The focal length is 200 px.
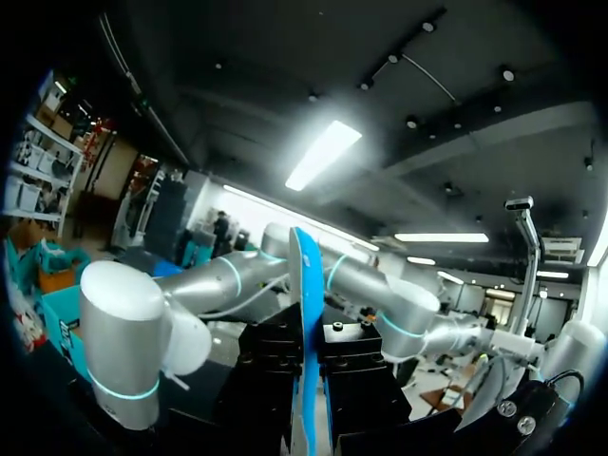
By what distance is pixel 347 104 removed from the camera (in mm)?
1980

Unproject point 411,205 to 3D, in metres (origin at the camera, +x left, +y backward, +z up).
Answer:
(-1.963, -3.460, 0.525)

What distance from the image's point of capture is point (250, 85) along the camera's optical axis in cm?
206.0

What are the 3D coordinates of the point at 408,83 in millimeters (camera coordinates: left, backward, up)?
(-966, -1354, 1449)

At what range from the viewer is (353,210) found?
190.49 inches

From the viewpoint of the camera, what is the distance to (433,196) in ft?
9.376

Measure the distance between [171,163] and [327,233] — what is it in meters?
4.641

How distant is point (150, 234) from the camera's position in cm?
149.0

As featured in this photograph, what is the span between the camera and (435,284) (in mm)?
4873

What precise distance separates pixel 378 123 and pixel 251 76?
5.648 ft

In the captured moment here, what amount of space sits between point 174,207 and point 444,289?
6.269 m

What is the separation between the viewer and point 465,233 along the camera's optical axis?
9.160ft

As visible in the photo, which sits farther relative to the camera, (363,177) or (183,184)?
(363,177)

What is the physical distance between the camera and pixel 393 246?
499.2 cm

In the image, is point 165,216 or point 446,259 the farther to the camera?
point 446,259

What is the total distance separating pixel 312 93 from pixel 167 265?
236.4cm

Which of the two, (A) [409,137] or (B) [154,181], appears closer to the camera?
(A) [409,137]
